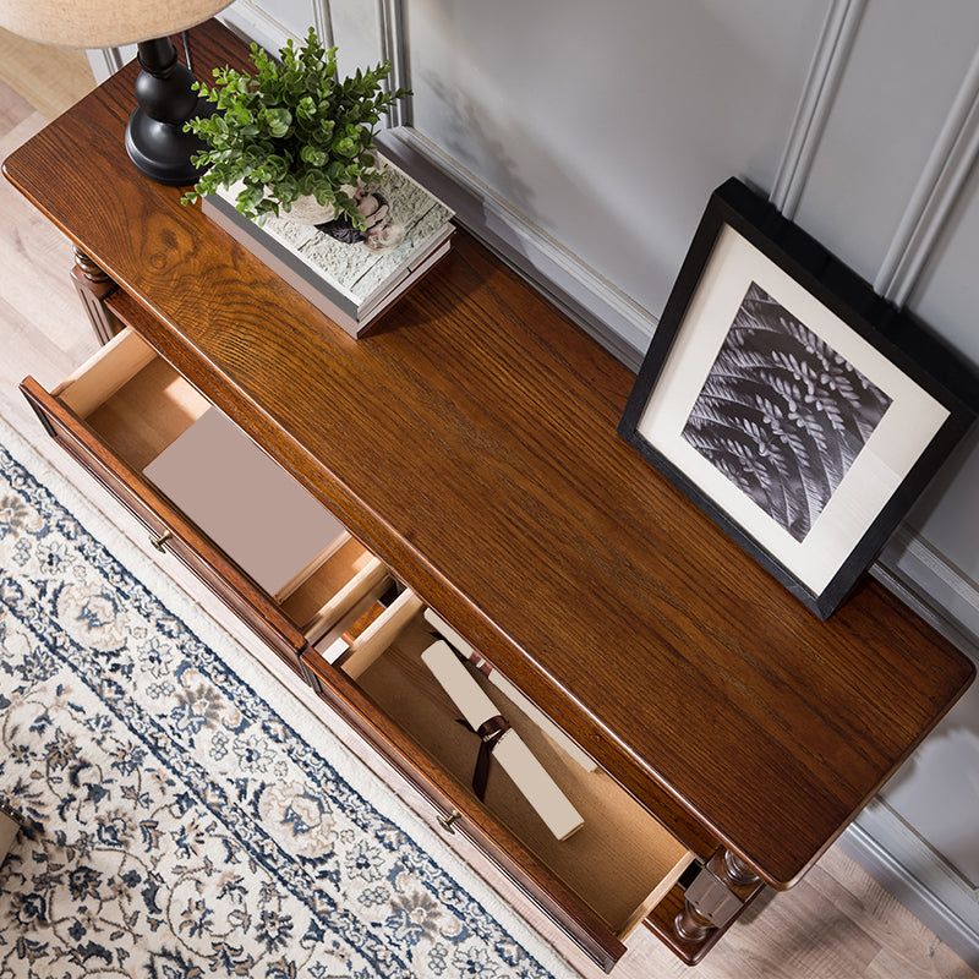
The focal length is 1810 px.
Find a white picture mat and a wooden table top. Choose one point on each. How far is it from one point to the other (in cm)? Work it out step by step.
White picture mat: at (842, 339), depth ≈ 196.5 cm
Wooden table top: at (526, 509), depth ≈ 226.3 cm
Difference in the image plane ≈ 38.6 cm
Depth difference = 226.3 - 196.5 = 29.8 cm
Straight-line distance = √(difference in the image plane² + depth difference²) = √(38.6² + 29.8²) = 48.8 cm
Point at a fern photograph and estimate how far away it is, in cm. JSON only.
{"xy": [783, 414], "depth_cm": 208.1}
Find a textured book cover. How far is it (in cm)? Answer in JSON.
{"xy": [346, 246], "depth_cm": 232.1}
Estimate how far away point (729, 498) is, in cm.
222.3
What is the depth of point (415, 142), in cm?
242.6
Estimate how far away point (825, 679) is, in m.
2.171
